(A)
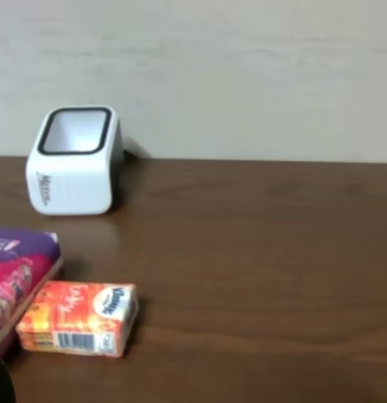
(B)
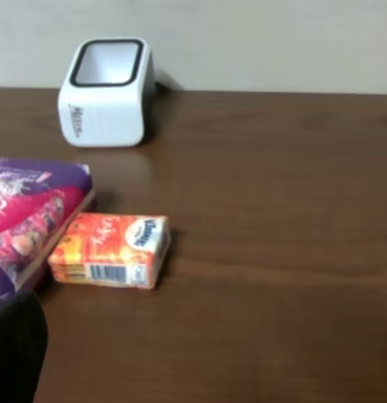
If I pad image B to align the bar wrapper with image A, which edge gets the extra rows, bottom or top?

top

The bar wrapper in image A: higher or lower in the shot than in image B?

lower

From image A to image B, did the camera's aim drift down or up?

down

